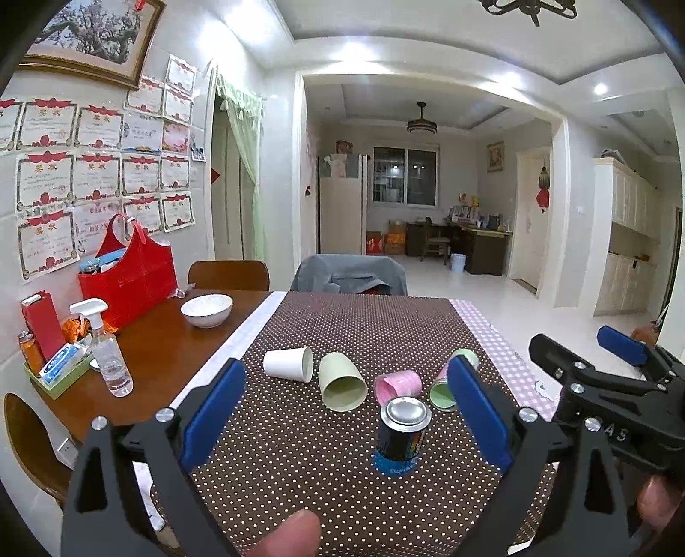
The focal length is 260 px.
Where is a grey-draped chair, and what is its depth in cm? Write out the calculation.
Position in the image: (349, 274)
Endpoints: (296, 272), (406, 275)
Span in the image = sqrt((406 - 296)^2 + (275 - 272)^2) = 110 px
True span ≈ 50.7 cm
Depth = focal length * true span / span in the image = 260 * 50.7 / 110 = 119.8 cm
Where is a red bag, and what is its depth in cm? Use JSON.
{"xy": [129, 274], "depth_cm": 68.2}
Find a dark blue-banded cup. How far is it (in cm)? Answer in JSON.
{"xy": [400, 435], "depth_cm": 27.0}
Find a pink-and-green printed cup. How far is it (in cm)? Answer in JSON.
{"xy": [440, 393], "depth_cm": 43.4}
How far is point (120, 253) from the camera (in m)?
0.746
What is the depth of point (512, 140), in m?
3.180
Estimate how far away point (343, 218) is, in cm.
401.2
